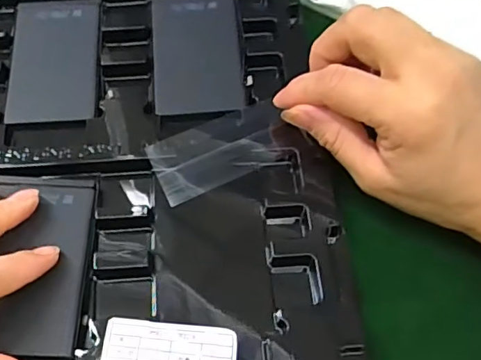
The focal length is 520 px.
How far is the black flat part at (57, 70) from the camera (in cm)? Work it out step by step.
Edges: (52, 1), (52, 122)
Real span ≈ 7.5 cm
Span in the image = 122 - 1 = 121 px
Depth = focal length × real span / span in the image = 520 × 7.5 / 121 = 32.2 cm
